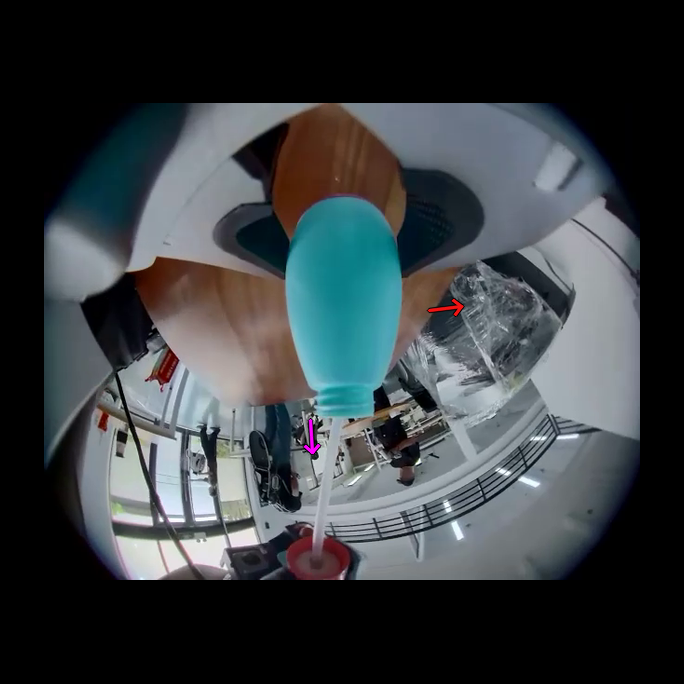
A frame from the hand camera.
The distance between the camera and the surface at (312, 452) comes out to 2.53 m.
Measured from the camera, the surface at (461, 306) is 0.31 m away.
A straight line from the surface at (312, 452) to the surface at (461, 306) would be 3.40 m long.
